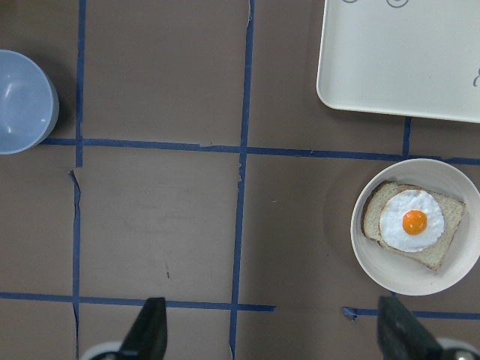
fingertip plane to the plate at pixel x=402, y=275	13.7 in
the plate at pixel x=402, y=275 lateral displacement	right 9.0 in
